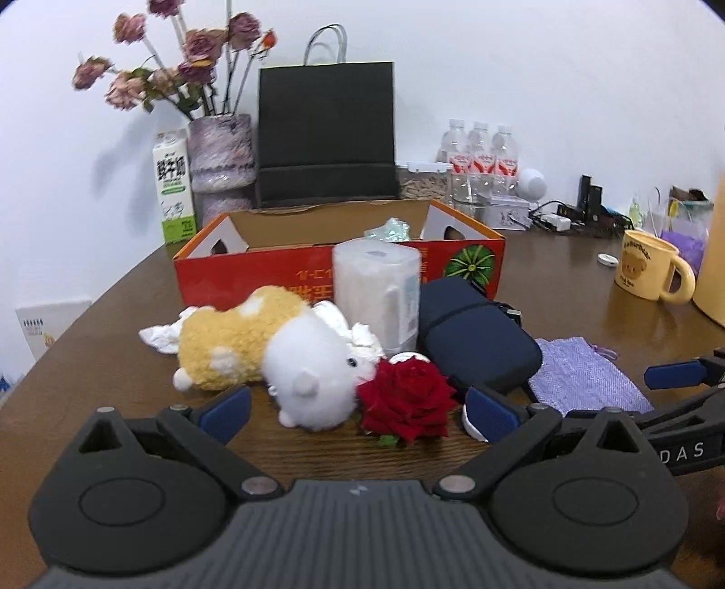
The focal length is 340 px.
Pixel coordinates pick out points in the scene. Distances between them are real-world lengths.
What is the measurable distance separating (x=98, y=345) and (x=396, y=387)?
1.025 feet

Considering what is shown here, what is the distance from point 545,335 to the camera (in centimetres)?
28.9

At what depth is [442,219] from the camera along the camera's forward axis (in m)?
0.47

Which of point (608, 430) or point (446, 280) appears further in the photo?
point (446, 280)

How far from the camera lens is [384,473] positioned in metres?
0.17

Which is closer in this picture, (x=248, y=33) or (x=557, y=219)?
(x=248, y=33)

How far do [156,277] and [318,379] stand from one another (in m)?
0.40

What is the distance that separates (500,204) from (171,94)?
2.284 feet

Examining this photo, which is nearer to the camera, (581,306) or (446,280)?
(446,280)

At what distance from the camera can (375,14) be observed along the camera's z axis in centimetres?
53.7

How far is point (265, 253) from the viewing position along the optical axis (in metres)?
0.29

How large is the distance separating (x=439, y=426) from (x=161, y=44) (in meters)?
0.89

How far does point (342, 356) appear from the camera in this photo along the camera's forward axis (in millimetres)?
202

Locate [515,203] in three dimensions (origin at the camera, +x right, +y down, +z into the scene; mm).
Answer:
(323, -206, 627)

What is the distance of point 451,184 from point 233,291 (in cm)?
50.3

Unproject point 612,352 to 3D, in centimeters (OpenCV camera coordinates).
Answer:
(22.4, 4.4, 23.6)

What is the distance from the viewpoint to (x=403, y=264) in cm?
23.2

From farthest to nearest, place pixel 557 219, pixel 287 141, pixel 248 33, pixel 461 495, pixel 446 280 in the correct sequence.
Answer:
pixel 557 219 → pixel 287 141 → pixel 248 33 → pixel 446 280 → pixel 461 495

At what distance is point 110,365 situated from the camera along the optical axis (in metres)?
0.25

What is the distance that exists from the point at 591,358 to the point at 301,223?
1.415 ft

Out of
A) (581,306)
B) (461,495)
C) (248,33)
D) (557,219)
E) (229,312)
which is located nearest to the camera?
(461,495)

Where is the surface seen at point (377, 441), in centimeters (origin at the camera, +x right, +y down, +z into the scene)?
(1.0, 8.2, 18.8)

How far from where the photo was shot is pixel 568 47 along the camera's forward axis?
1.874 ft
